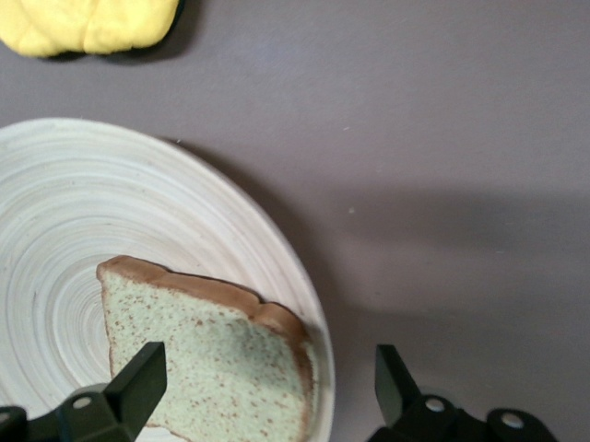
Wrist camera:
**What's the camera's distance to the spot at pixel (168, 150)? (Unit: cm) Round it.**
18

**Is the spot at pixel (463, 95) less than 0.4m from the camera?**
Yes

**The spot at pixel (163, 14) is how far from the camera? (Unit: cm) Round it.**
19

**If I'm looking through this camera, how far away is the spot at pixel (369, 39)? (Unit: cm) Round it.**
19

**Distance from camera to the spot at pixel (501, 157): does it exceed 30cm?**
No

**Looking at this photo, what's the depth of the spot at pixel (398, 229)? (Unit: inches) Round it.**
8

